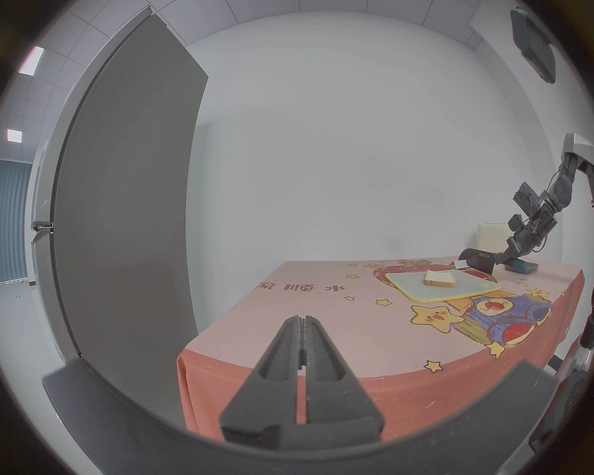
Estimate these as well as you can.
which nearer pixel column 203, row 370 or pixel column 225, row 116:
Pixel column 203, row 370.
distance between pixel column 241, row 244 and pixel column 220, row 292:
254 mm.
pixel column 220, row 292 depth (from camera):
676 mm.
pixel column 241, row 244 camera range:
654 mm.
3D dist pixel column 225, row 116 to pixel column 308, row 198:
589 mm.
